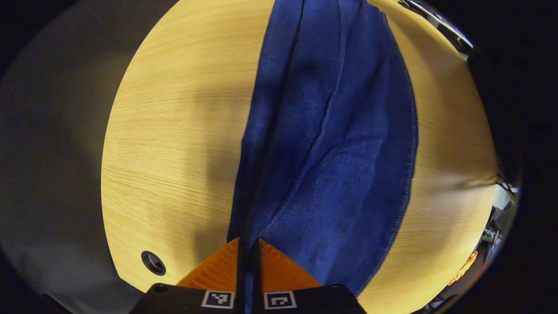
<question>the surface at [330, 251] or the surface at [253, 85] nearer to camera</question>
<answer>The surface at [330, 251]</answer>
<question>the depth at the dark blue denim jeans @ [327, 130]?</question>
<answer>7 inches</answer>
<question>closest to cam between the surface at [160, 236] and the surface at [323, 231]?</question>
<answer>The surface at [323, 231]</answer>
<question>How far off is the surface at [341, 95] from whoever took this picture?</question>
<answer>7 inches</answer>
